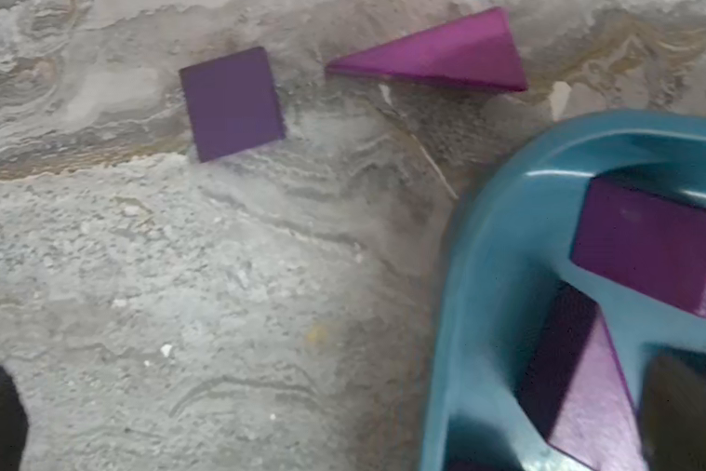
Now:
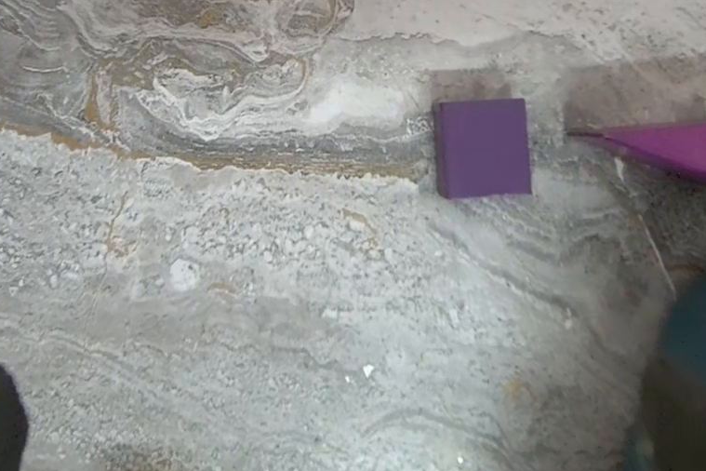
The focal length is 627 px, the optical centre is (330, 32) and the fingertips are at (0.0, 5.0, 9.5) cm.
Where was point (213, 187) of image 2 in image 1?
out of view
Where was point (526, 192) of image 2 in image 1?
[285, 137]
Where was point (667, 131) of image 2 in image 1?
[392, 46]
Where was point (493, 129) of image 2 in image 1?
[236, 83]
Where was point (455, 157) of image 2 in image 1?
[201, 120]
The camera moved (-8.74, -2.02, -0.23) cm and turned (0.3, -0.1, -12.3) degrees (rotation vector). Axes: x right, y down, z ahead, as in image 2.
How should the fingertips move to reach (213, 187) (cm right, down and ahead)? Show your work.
Match in image 1: out of view, so can't triangulate
Depth: about 21.6 cm
Right of the camera: about -4.0 cm
Down from the camera: about 5.0 cm
From the fingertips = (right, down, depth) - fingertips = (-4.0, 5.0, 21.6) - (0.0, 5.0, 9.5) = (-4.0, 0.0, 12.1) cm
Is that point where the fingertips would close? no
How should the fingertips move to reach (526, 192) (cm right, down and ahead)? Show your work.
Match in image 1: (285, 137)
Lens distortion: small
With the camera's turn undone = (285, 137) rotated by (-0.3, 0.1, 12.3) degrees = (264, 128)
Shift in x = 264 - 526 = -262 px
Pixels from centre = 264 - 330 = -66 px
Depth = (focal length * move right - pixels from centre * move ahead) / shift = (627 * (-8.74) - (-66) * (-0.23)) / (-262) = (-5479.98 - 15.18) / (-262) = -5495.16 / (-262) = 21.0 cm
Right of the camera: about 6.6 cm
Down from the camera: about 5.0 cm
From the fingertips = (right, down, depth) - fingertips = (6.6, 5.0, 21.0) - (0.0, 5.0, 9.5) = (6.6, 0.0, 11.5) cm
Is that point where the fingertips would close? no
